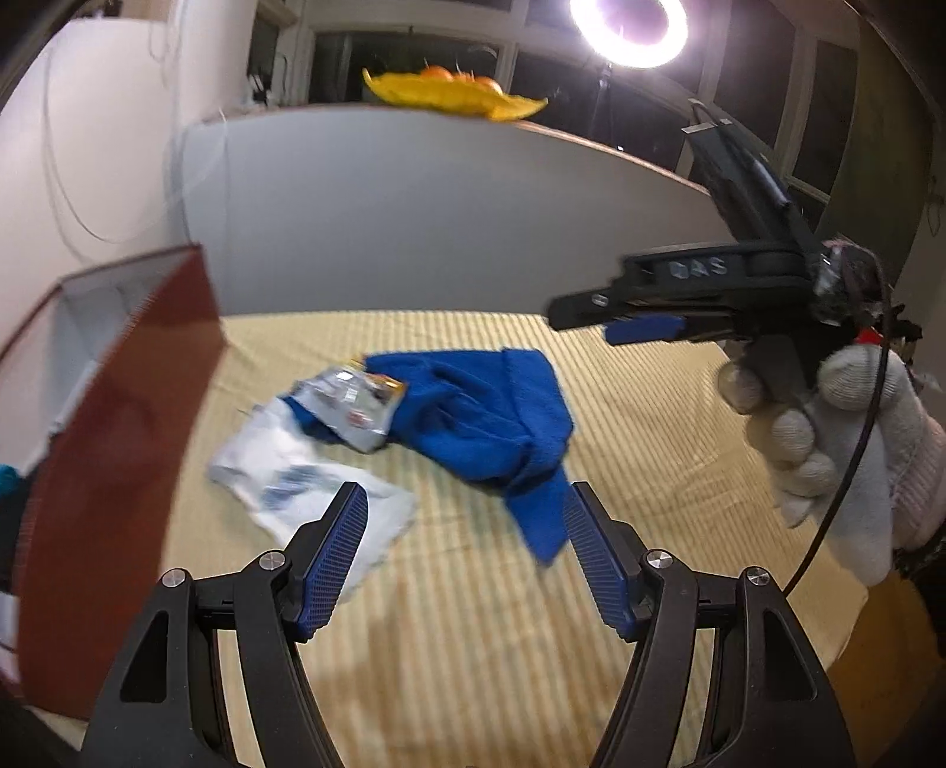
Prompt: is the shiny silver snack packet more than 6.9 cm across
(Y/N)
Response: N

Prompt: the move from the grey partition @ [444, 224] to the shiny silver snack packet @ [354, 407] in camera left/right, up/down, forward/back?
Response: 3.4 cm to the left, 28.3 cm down, 32.6 cm back

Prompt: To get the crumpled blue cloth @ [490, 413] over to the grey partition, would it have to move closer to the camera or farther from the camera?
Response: farther

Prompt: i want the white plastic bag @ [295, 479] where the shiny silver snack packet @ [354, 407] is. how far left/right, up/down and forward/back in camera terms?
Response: 2.9 cm to the right, 4.2 cm up, 3.0 cm forward

